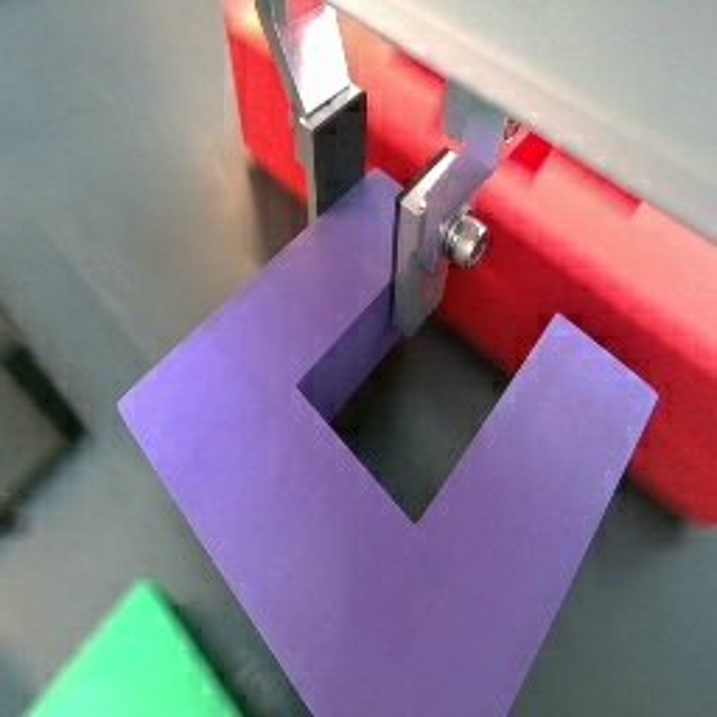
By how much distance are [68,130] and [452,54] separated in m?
0.237

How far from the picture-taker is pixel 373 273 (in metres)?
0.142

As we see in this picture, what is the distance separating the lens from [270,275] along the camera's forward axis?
14.1cm

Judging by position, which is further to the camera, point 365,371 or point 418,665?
point 365,371

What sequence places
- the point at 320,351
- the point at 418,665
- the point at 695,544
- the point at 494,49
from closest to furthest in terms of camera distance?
the point at 494,49, the point at 418,665, the point at 320,351, the point at 695,544

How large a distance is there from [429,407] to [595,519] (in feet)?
0.235

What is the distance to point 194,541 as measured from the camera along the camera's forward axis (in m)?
0.146

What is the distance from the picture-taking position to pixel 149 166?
0.728 ft

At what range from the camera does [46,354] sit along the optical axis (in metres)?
0.173

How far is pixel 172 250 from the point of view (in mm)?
199

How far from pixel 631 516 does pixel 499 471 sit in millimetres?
80

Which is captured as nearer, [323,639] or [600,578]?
[323,639]

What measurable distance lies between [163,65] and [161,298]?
0.137 meters

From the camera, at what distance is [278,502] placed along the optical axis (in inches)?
4.20

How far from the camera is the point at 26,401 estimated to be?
0.521ft

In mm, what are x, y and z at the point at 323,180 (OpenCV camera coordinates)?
(-9, -45, 149)

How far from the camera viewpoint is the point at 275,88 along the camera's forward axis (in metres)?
0.183

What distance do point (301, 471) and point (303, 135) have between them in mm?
80

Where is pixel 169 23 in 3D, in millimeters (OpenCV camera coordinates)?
(-117, -162, 279)

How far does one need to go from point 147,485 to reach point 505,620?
12.1 centimetres

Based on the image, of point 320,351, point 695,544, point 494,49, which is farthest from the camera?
point 695,544

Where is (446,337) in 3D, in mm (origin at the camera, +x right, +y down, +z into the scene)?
(41, -6, 185)

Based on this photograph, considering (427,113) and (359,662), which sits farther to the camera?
(427,113)
